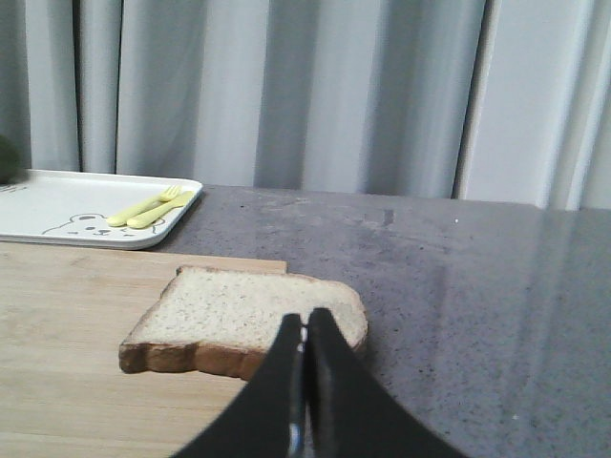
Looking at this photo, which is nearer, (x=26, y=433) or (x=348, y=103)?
(x=26, y=433)

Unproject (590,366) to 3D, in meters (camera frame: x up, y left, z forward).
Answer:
(-0.101, -0.195, 0.320)

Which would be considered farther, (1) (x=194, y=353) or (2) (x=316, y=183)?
(2) (x=316, y=183)

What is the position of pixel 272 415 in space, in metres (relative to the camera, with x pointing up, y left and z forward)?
(-0.030, 0.004, 0.071)

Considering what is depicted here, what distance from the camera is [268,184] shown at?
776mm

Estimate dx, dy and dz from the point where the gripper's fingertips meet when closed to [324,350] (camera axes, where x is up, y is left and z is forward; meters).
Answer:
(0.006, -0.001, -0.026)

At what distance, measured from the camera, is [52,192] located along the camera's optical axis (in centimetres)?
63.2

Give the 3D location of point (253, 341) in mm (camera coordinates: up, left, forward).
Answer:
(-71, 28, 270)

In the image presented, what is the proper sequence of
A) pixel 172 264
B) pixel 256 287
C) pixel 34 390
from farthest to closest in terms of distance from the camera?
pixel 172 264 → pixel 256 287 → pixel 34 390

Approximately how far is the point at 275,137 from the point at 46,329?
51.4 cm

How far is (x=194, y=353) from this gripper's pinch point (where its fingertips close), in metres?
0.166

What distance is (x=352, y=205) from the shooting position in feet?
2.252

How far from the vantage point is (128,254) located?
41.3cm

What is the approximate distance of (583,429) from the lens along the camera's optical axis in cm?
26.0

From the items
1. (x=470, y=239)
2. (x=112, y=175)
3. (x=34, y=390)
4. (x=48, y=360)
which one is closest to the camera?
(x=34, y=390)

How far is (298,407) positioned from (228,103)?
711 mm

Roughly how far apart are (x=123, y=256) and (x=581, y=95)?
0.657 metres

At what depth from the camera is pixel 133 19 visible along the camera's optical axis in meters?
0.687

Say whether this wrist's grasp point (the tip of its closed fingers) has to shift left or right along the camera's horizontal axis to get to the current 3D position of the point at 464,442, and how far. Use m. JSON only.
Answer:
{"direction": "right", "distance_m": 0.081}

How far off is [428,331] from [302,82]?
492 mm

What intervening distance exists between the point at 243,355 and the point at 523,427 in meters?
0.158

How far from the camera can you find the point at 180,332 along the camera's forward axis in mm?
273

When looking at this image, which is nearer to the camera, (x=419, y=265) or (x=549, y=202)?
(x=419, y=265)

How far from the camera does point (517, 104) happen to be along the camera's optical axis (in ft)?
2.319

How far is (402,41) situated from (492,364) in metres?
0.540

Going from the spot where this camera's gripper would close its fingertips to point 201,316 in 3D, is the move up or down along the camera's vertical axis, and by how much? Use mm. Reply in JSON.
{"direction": "down", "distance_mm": 29}

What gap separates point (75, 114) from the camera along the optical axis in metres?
0.736
